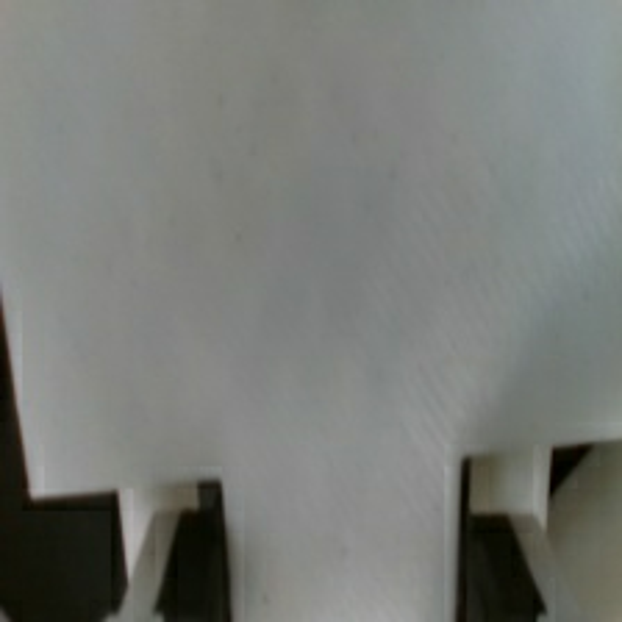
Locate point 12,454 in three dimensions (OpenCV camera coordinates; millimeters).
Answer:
(-81, 22, 117)

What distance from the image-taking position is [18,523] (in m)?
0.12

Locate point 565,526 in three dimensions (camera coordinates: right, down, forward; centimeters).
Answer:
(6.6, 3.3, 11.7)

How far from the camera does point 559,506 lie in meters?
0.12

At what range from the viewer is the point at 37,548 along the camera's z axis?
0.401 ft

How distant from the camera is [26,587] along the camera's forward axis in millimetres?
124

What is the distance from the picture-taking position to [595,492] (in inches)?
4.52

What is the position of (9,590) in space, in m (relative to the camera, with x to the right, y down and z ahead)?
(-0.087, 0.045, 0.124)

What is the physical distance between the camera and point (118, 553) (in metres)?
0.12

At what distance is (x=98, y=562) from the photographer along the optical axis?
0.12 metres

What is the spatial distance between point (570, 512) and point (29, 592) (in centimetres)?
15.0

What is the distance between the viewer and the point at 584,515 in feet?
0.38

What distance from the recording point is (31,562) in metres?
0.12
